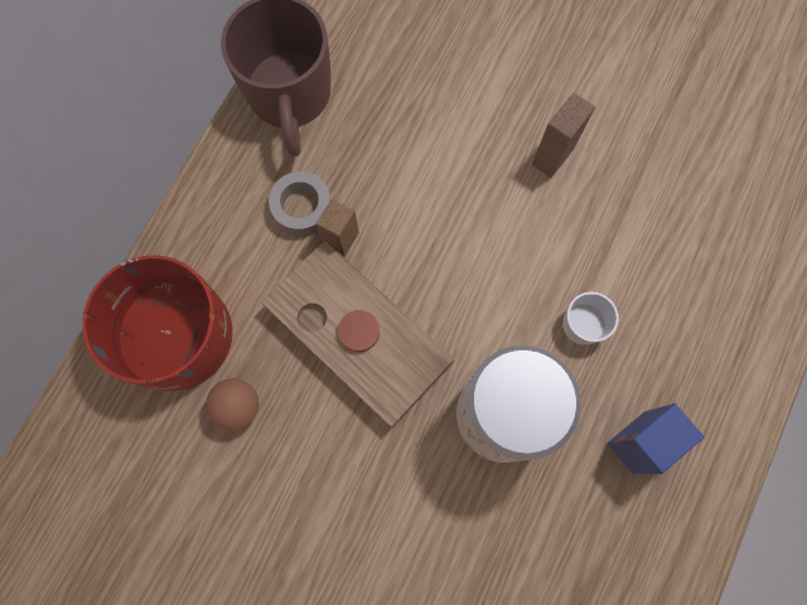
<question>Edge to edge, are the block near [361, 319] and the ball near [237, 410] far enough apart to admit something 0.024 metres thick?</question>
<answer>Yes</answer>
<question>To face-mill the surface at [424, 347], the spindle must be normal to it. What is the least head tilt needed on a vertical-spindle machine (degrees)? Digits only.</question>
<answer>0</answer>
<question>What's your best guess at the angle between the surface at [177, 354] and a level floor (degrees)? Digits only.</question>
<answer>0</answer>
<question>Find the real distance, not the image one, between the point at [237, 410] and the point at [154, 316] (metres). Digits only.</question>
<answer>0.116</answer>
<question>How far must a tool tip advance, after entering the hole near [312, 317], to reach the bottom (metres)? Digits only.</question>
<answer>0.010</answer>
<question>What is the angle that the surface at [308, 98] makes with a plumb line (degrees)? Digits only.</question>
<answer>4</answer>
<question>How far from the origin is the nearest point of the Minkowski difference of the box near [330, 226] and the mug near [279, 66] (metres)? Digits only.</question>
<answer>0.053</answer>
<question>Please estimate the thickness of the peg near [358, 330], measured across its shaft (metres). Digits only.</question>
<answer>0.032</answer>
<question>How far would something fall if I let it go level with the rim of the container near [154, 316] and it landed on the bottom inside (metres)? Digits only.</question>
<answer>0.060</answer>
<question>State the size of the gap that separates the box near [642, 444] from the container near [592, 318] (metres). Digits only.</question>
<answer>0.063</answer>
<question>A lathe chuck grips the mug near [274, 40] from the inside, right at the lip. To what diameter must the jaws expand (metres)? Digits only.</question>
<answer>0.077</answer>
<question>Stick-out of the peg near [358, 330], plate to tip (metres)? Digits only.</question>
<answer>0.008</answer>
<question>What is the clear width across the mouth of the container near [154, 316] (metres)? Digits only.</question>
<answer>0.090</answer>
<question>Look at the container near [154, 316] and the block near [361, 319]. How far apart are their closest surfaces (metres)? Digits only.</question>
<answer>0.029</answer>
